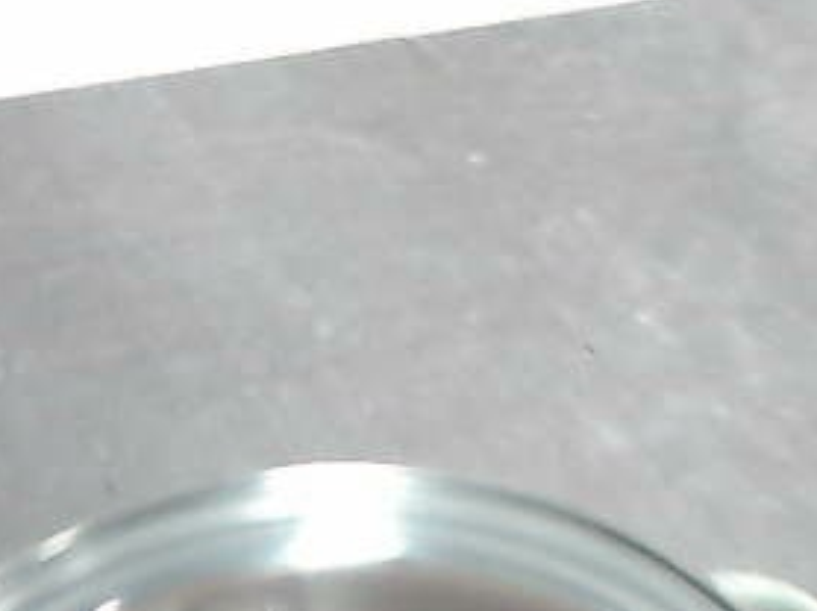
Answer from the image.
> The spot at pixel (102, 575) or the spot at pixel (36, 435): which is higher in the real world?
The spot at pixel (102, 575)
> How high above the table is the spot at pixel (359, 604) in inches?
4.6 inches
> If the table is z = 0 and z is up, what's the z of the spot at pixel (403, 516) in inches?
5.2 inches
